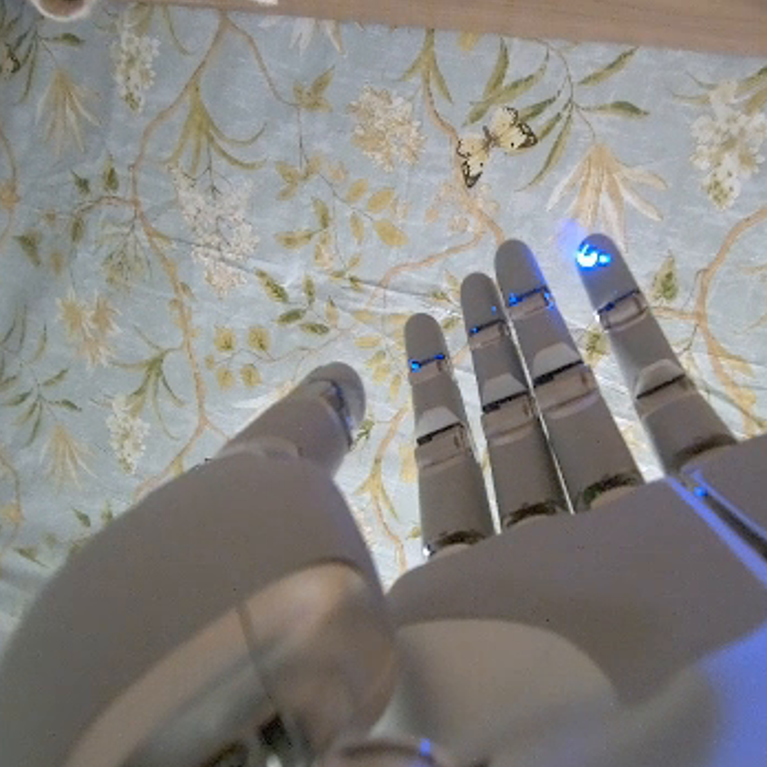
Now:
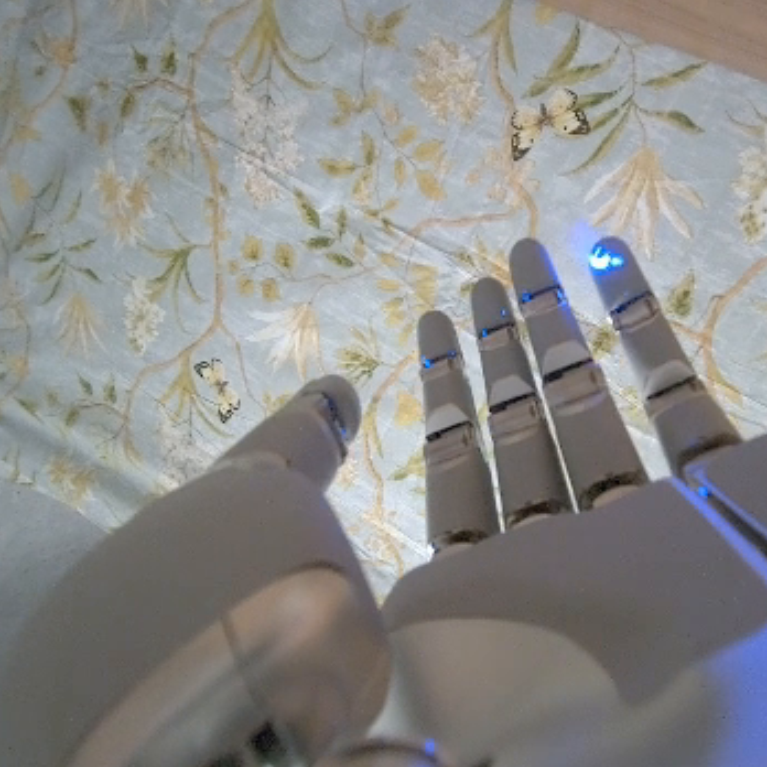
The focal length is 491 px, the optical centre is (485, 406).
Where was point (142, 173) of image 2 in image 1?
[103, 291]
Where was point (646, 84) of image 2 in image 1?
[583, 83]
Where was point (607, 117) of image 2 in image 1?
[551, 124]
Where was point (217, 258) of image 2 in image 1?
[191, 358]
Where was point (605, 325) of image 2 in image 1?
[594, 326]
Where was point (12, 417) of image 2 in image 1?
[13, 569]
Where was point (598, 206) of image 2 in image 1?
[562, 211]
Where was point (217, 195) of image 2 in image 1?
[180, 294]
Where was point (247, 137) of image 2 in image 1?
[200, 231]
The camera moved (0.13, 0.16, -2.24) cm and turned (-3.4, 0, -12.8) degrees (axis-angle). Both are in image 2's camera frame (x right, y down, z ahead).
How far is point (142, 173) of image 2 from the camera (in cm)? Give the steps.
Match in image 1: (103, 291)
Lens distortion: small, but non-square pixels can throw off triangulation
Depth by eye ~ 66.4 cm
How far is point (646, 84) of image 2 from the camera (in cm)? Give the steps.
Match in image 1: (583, 83)
Lens distortion: small, but non-square pixels can throw off triangulation
Depth by eye ~ 48.7 cm
